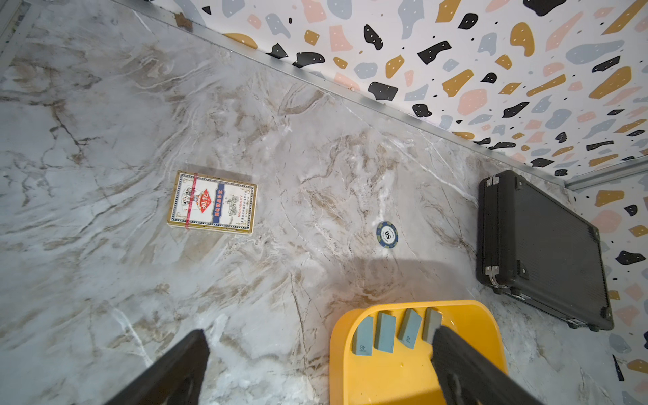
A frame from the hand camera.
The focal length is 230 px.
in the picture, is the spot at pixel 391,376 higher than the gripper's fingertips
No
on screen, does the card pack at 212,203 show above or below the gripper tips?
Above
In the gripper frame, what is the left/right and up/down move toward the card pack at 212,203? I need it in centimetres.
Left 12.4 cm, then down 2.2 cm
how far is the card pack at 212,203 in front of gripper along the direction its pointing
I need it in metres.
~0.173 m
